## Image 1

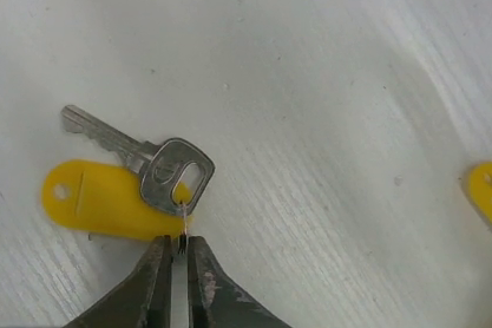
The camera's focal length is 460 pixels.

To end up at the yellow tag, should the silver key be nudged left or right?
left
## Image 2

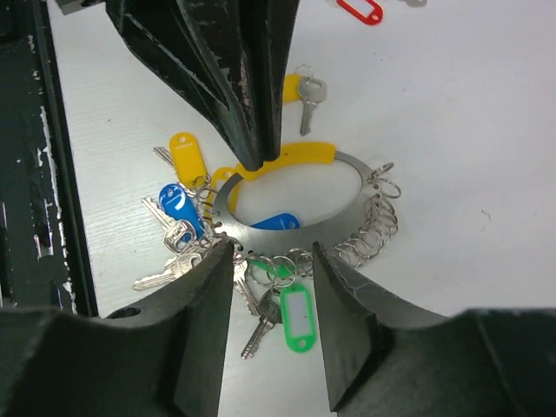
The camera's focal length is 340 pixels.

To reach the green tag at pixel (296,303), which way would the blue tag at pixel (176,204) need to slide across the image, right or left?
right
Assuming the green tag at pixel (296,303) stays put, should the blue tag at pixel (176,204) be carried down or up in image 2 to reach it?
down
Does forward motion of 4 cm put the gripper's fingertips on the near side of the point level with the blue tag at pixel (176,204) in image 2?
Yes
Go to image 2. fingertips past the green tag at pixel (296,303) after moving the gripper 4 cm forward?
Yes
